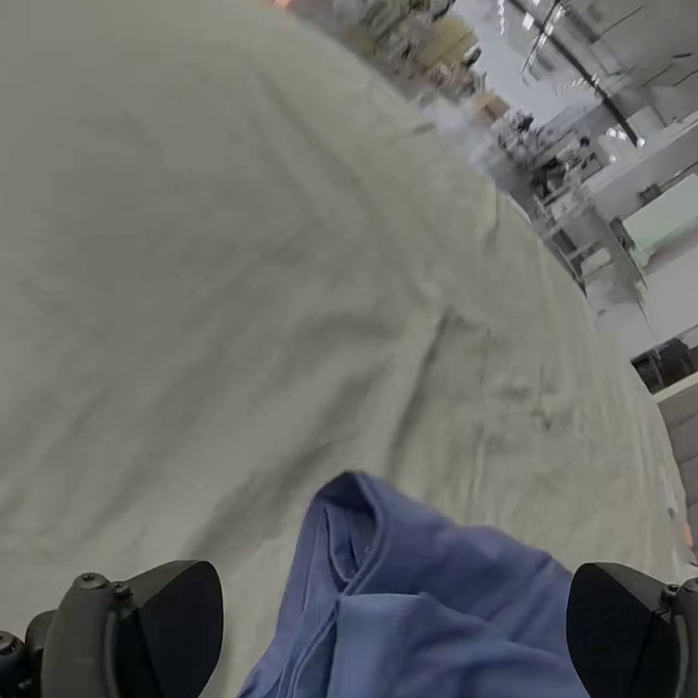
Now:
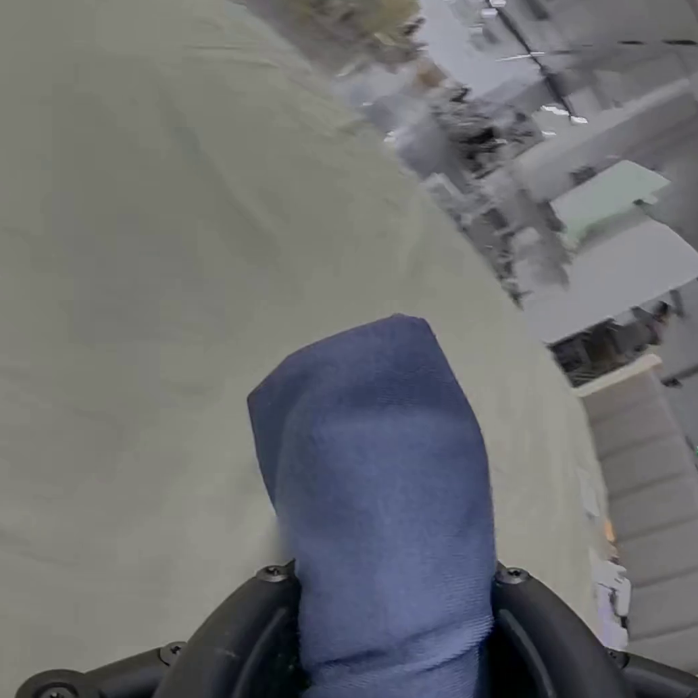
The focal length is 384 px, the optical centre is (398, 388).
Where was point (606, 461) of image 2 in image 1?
[685, 464]
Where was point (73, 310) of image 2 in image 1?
[173, 140]
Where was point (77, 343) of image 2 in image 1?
[172, 158]
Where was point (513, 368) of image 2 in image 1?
[592, 346]
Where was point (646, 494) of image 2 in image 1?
out of view
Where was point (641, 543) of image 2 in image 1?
out of view
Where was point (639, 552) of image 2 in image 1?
out of view
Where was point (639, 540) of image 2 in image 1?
out of view
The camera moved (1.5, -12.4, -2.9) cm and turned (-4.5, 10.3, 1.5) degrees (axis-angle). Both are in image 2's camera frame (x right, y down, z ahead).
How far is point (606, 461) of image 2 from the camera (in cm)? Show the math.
Match in image 1: (685, 464)
Lens distortion: too large to triangulate
Depth ≈ 130.3 cm
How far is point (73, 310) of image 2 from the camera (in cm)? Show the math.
Match in image 1: (173, 140)
Lens distortion: too large to triangulate
Depth ≈ 17.5 cm
